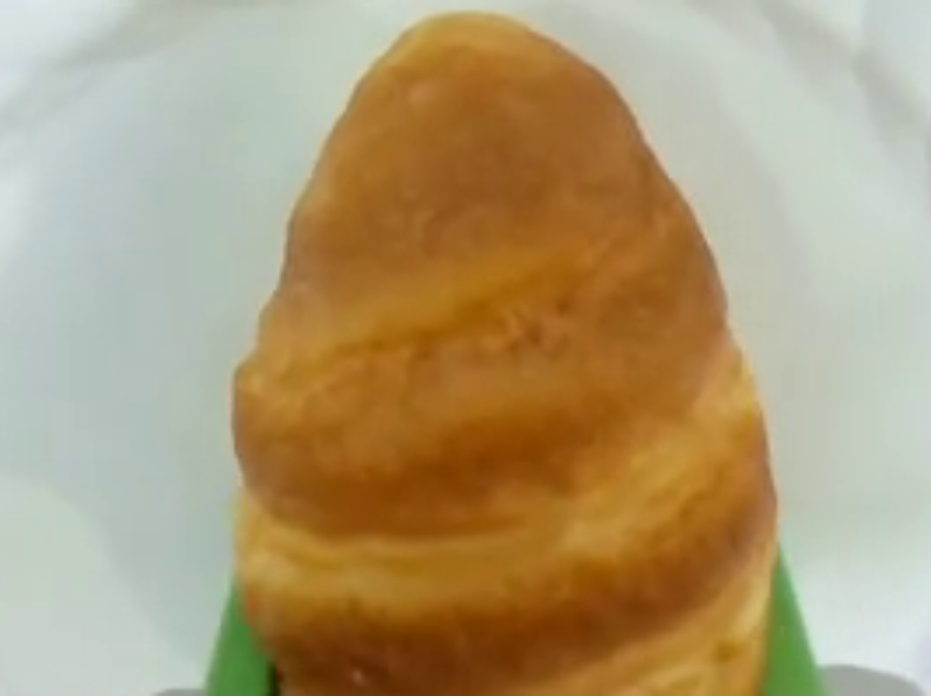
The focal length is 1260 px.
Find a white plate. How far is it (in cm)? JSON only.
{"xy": [5, 22], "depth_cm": 11.6}
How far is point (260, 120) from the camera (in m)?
0.12
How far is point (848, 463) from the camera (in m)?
0.14
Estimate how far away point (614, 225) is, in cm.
10.1
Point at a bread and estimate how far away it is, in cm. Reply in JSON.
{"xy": [509, 522], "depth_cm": 9.9}
